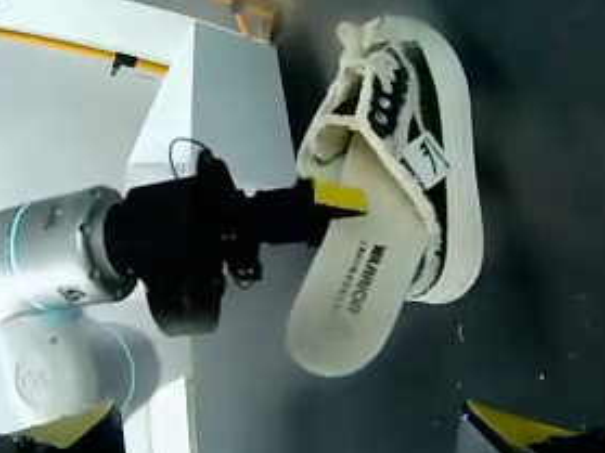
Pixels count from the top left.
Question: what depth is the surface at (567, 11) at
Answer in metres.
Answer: The depth is 0.27 metres.

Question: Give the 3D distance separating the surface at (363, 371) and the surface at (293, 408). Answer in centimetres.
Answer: Straight line: 13 centimetres.

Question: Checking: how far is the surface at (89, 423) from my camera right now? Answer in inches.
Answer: Close to 4 inches.

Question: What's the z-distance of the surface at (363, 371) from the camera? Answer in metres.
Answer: Its depth is about 0.40 metres.

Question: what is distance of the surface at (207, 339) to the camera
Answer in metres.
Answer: I'd estimate 0.73 metres.

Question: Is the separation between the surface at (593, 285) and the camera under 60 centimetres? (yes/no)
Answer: Yes.

